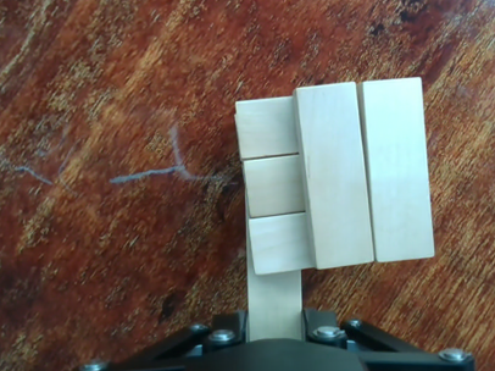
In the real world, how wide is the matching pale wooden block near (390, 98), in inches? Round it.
I'd estimate 1 in.
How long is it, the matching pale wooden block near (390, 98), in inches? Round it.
My estimate is 3 in.
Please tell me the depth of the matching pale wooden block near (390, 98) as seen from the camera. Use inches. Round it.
It's about 9 in away.
